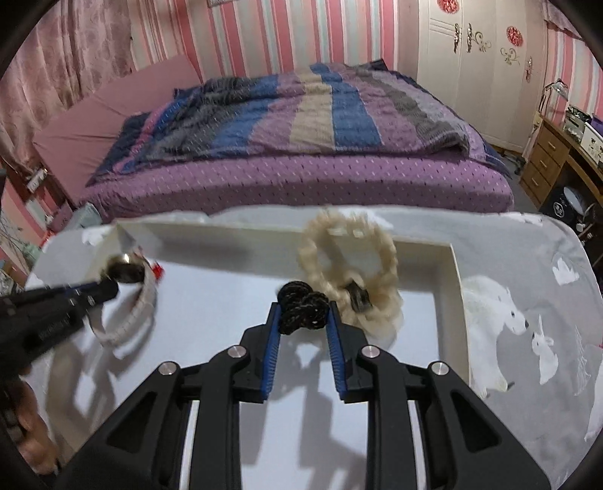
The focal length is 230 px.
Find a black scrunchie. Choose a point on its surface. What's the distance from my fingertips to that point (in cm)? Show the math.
Where the fingertips would meet: at (303, 311), depth ≈ 12.9 cm
Black scrunchie: at (304, 307), depth ≈ 11.6 cm
Ahead = object depth - fingertip depth = 11.6 - 12.9 = -1.3 cm
Right of the fingertips ≈ 0.0 cm
Down from the fingertips ≈ -0.6 cm
Total distance = √(ahead² + right² + down²) = √((-1.3)² + 0.0² + (-0.6)²) = 1.4 cm
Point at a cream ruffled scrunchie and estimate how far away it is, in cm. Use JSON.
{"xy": [381, 320], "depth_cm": 14.5}
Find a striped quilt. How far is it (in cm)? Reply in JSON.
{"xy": [325, 109], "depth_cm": 92.5}
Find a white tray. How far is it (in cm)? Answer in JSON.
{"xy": [304, 439], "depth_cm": 10.9}
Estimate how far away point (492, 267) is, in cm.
16.5
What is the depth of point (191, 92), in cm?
138.4
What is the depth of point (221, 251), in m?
0.190
